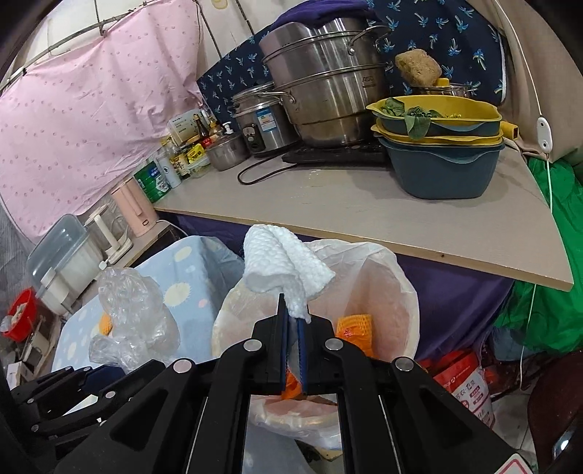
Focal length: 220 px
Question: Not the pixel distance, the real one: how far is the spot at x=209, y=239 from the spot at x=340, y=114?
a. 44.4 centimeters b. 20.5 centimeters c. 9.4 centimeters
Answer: a.

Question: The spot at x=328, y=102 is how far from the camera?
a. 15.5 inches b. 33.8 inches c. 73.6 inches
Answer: a.

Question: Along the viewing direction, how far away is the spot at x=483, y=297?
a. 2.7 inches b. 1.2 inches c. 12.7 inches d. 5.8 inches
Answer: c.

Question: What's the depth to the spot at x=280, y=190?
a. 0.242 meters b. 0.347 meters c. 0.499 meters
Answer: c.

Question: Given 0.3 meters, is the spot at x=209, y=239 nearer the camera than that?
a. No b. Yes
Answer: a.

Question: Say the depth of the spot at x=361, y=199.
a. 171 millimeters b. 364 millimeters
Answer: b.

